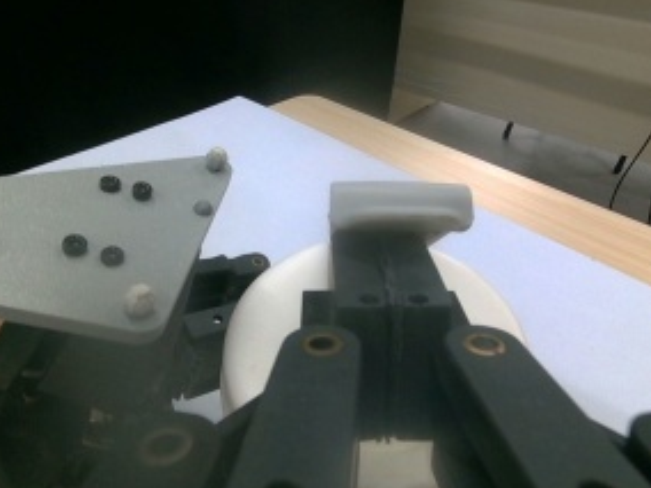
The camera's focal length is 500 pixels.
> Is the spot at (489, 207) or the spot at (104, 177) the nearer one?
spot at (104, 177)
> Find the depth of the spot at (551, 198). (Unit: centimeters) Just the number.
42.4
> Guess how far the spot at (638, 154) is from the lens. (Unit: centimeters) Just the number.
127.3
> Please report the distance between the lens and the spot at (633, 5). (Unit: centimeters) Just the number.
112.7
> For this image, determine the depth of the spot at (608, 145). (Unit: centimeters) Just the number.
132.1
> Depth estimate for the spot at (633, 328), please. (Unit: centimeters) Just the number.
27.8
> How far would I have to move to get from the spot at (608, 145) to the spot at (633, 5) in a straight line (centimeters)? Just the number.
34.9
